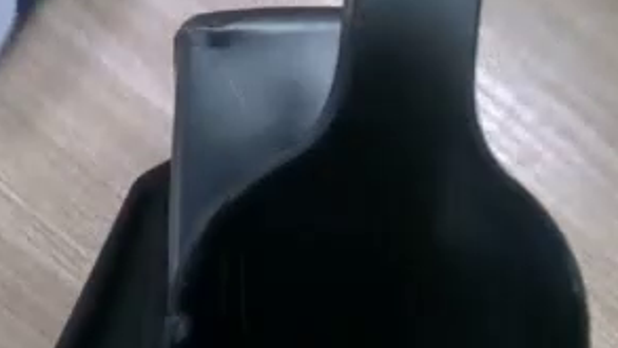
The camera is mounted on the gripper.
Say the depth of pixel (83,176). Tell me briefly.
Maybe 219 mm.
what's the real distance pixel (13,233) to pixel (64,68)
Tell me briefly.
approx 56 mm
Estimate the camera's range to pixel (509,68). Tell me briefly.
235 mm from the camera.
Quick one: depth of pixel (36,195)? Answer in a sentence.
The camera is 217 mm from pixel (36,195).
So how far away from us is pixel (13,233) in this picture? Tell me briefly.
Somewhere near 216 mm.
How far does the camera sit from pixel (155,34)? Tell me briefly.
Approximately 223 mm.
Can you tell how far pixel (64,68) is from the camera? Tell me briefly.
Depth: 220 mm.
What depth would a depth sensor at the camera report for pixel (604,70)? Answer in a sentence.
The camera is 238 mm from pixel (604,70).
